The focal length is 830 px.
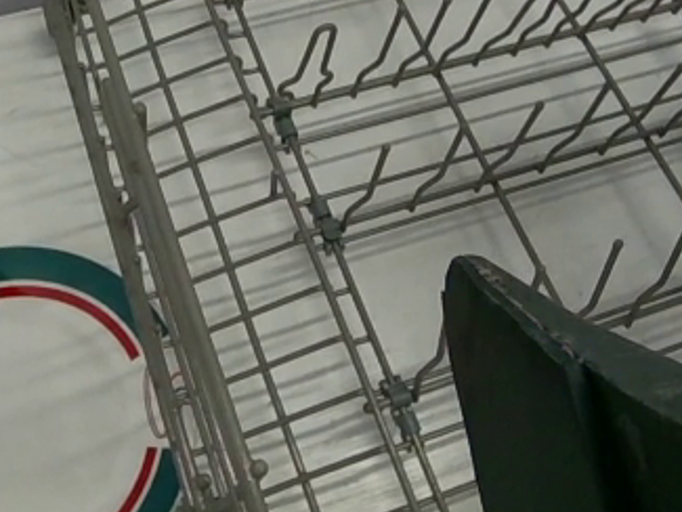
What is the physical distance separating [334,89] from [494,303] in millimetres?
429

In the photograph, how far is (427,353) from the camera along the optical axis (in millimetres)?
492

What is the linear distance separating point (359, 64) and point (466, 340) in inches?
17.39

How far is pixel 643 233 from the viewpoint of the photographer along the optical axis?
21.35 inches

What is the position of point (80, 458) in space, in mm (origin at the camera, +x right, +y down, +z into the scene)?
(-138, 107, 434)

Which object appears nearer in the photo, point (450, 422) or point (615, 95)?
point (450, 422)

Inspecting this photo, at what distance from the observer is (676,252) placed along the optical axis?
0.483 metres

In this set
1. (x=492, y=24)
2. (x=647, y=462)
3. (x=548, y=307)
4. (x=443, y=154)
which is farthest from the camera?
(x=492, y=24)

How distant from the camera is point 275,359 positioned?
1.531ft

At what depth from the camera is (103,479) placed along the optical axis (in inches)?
16.99

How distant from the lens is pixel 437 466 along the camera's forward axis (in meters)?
0.470

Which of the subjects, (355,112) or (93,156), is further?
(355,112)

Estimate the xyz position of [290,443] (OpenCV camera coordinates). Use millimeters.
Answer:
(-28, 99, 450)

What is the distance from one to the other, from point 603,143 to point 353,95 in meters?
0.164

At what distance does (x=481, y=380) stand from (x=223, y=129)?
412 millimetres

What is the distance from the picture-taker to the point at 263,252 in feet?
1.608

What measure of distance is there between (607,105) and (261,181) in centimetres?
24.5

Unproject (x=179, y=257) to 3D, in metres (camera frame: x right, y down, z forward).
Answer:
(-0.053, 0.000, 0.268)

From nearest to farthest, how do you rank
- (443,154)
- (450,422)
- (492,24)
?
(450,422), (443,154), (492,24)

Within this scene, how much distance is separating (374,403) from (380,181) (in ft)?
0.458

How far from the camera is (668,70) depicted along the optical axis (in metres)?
0.585

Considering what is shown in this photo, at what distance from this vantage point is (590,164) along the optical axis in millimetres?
553

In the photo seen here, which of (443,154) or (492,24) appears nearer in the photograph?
(443,154)
